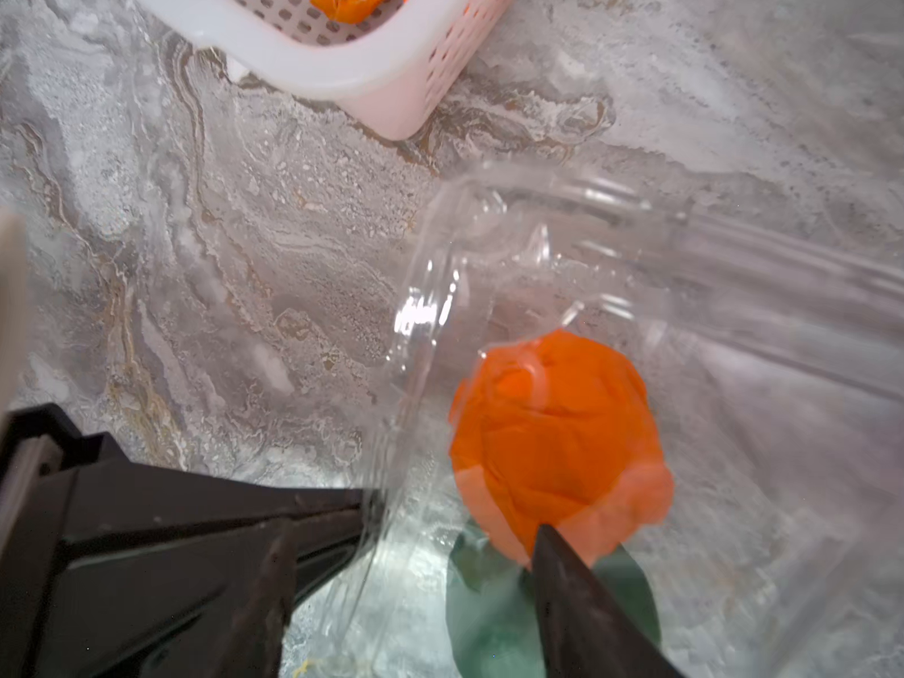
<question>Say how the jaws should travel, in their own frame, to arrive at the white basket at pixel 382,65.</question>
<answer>0.8 centimeters left; 10.2 centimeters up; 6.4 centimeters forward</answer>
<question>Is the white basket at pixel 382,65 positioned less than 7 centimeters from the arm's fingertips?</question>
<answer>no</answer>
